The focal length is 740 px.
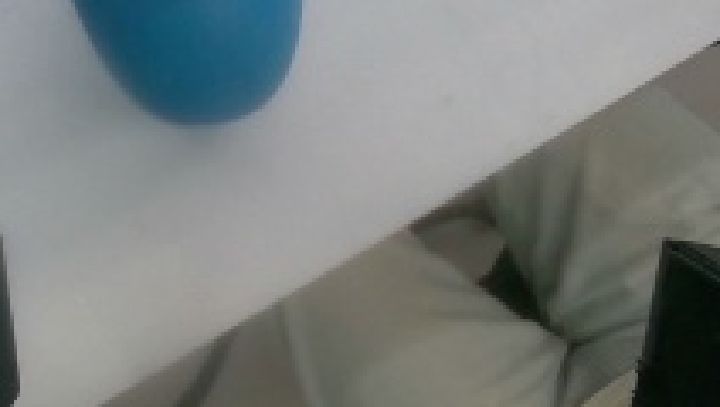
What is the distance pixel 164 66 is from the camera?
153 millimetres

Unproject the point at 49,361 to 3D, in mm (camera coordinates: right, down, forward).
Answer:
(-139, 71, 313)

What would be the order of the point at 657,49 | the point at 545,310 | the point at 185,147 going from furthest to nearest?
the point at 545,310, the point at 657,49, the point at 185,147

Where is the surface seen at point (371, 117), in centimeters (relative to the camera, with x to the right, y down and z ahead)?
(0.4, -3.8, 33.2)

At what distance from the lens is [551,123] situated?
35.2 centimetres

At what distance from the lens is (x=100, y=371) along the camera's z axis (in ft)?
1.05

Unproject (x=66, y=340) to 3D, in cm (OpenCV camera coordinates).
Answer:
(-13.1, 6.2, 31.3)

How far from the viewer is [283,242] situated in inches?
13.02

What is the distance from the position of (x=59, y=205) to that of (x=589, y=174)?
36.2 centimetres

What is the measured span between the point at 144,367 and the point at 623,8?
27.0 centimetres

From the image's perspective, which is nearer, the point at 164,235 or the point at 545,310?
the point at 164,235

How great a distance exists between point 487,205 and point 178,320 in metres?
0.33

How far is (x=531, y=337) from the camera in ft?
1.77

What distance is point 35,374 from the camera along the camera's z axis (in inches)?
12.28

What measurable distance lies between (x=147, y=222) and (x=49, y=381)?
0.09m

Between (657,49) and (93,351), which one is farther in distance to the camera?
(657,49)

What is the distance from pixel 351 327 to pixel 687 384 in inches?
15.96

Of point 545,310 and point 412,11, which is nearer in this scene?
point 412,11

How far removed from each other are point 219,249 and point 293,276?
0.04 metres

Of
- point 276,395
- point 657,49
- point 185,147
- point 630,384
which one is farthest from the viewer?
point 276,395

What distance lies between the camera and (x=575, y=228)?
0.53 metres

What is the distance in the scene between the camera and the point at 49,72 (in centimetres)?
29.6

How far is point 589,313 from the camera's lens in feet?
1.80
